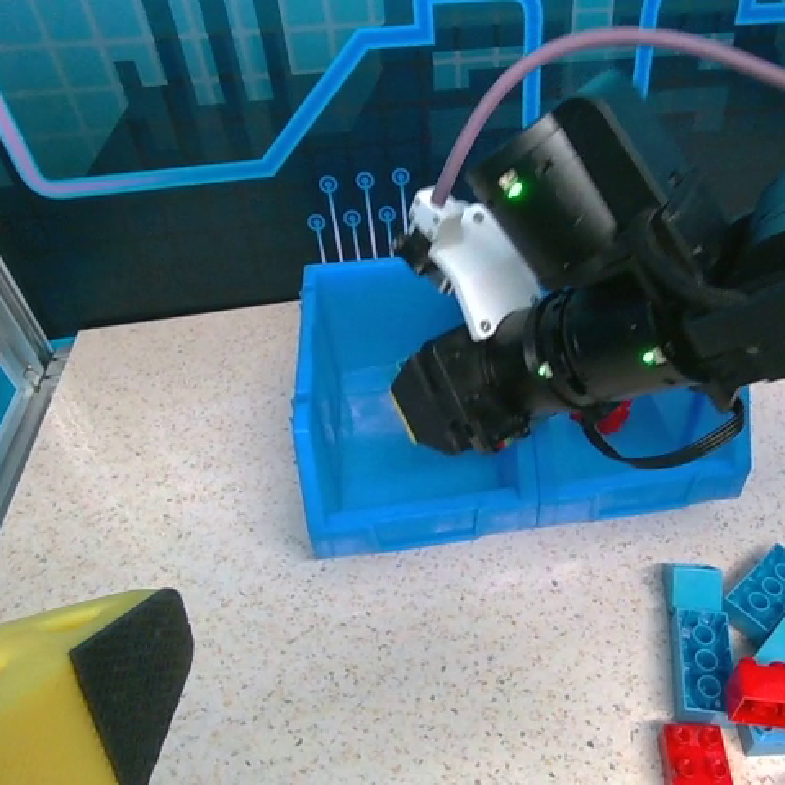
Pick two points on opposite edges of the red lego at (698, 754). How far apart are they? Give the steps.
Real size ≈ 3.4 cm
Opposite edges: (661, 754), (725, 754)
Size in pixels = 725 - 661 = 64 px
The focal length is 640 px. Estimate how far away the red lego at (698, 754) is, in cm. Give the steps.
Depth = focal length * real size / size in pixels = 640 * 3.4 / 64 = 34.0 cm
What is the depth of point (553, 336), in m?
0.289
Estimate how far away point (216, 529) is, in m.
0.476
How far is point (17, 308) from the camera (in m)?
0.638
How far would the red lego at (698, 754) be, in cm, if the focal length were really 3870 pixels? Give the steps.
Depth = focal length * real size / size in pixels = 3870 * 3.4 / 64 = 205.6 cm
